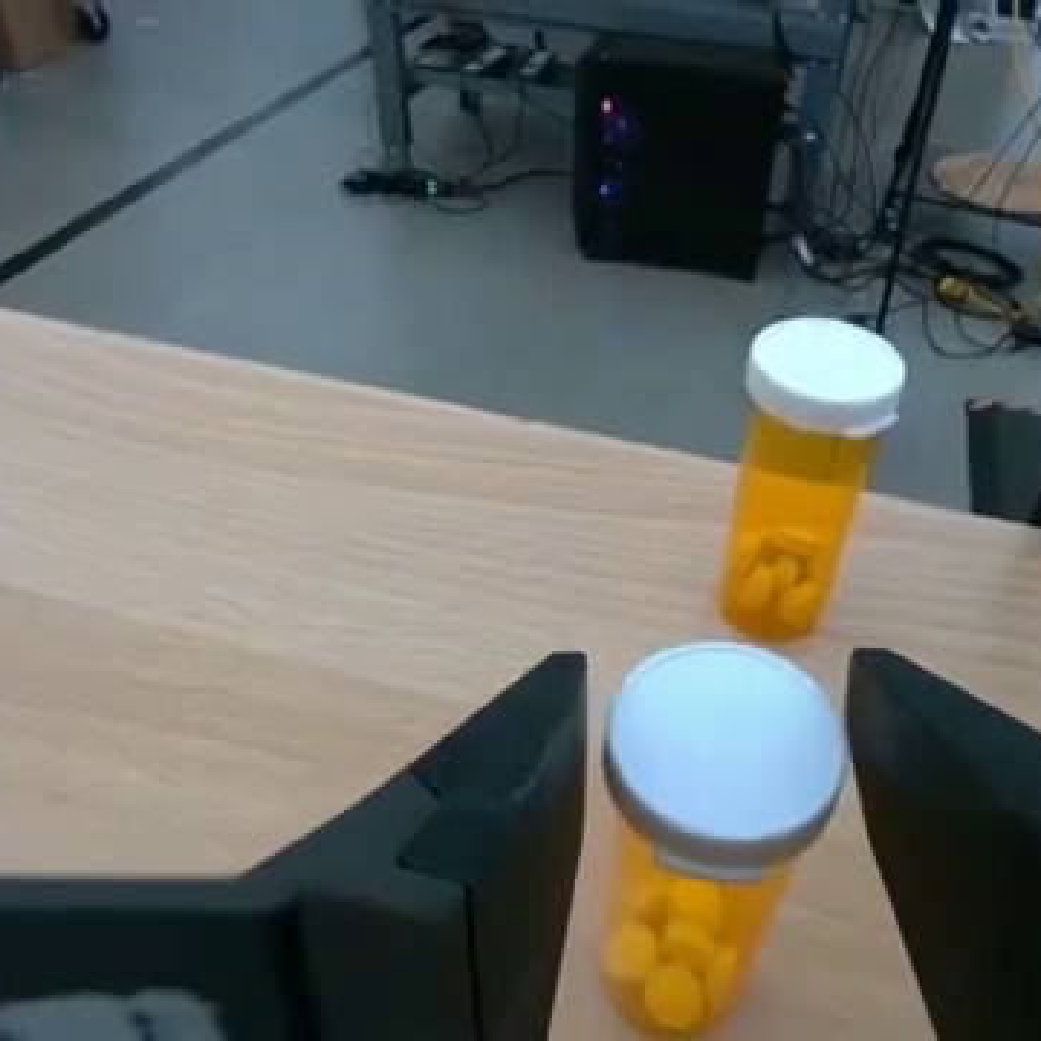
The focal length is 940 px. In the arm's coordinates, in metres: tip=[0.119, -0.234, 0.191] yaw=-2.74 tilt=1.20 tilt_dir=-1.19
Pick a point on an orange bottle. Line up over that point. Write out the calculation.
Orange bottle: pixel (709, 825)
Going straight down, the gripper lands at: (675, 909)
Offset right in the picture ≈ -0.003 m
Offset up in the picture ≈ -0.025 m (measured in the arm's xy plane; from this camera angle, the point appears above the landing spot)
Picture right, in the arm's axes = (cos(yaw), sin(yaw)) = (cos(-2.74), sin(-2.74)) = (-0.920, -0.391)
Picture up, in the arm's axes = (-sin(yaw), cos(yaw)) = (0.391, -0.920)
Move = offset right × picture right + offset up × picture up = -0.003 × (-0.920, -0.391) + (-0.025) × (0.391, -0.920) = (-0.007, 0.024) m
Goal = tip + move = (0.119, -0.234) + (-0.007, 0.024) = (0.112, -0.210) m
Distance to move = √((-0.007)² + 0.024²) = 0.025 m
Already lined up (within 0.02 m)? 0.025 ≥ 0.02, so no
